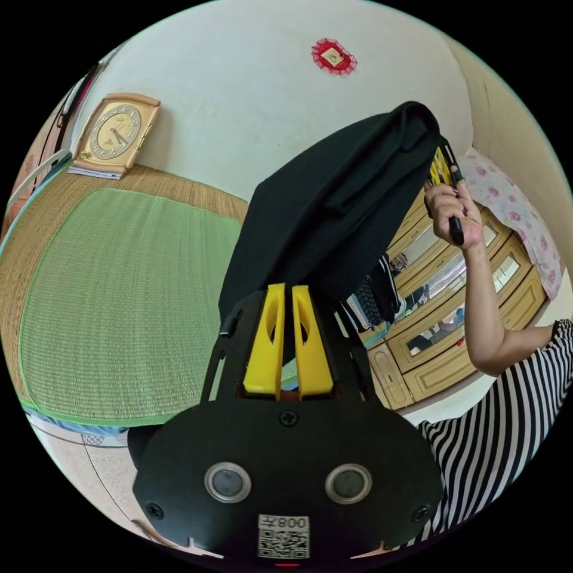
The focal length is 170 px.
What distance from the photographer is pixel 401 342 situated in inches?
52.85

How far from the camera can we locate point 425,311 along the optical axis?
117.8cm

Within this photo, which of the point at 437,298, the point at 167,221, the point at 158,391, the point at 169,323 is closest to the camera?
the point at 158,391

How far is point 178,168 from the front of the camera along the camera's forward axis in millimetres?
573

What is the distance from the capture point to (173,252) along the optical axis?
1.311 feet

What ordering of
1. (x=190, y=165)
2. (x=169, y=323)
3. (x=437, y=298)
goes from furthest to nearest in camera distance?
1. (x=437, y=298)
2. (x=190, y=165)
3. (x=169, y=323)

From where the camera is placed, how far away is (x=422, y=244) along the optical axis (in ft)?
3.880

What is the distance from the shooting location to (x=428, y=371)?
43.81 inches

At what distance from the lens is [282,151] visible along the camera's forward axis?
0.720 meters

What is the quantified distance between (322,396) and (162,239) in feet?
1.786

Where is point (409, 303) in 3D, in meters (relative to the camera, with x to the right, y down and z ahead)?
(1.079, 0.103, 1.294)

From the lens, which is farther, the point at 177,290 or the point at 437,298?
the point at 437,298

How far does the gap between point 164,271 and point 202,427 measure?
432mm

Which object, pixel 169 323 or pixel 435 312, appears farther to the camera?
pixel 435 312

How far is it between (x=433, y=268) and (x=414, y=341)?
0.676m

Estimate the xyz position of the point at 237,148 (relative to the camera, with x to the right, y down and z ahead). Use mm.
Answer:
(-259, -707, 625)

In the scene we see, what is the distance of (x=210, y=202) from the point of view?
0.655m

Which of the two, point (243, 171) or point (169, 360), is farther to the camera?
point (243, 171)

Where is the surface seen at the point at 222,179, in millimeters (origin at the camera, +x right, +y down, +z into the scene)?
(-359, -595, 737)

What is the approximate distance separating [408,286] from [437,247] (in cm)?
44.3

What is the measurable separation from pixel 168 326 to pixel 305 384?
0.343 m

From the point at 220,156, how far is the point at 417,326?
1.877 metres

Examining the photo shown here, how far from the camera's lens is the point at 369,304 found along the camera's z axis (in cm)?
78.3
